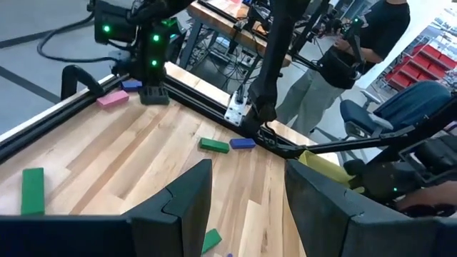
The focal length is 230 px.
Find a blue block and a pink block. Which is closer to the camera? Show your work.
Blue block: at (238, 143), depth: about 62.5 cm
Pink block: at (116, 98), depth: about 54.0 cm
Comparison: 54.0 < 62.5
Closer: pink block
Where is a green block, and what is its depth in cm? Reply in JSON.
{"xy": [32, 206], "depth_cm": 31.7}
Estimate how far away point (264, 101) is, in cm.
58.8
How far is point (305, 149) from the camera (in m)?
0.664
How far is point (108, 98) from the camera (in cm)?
52.9
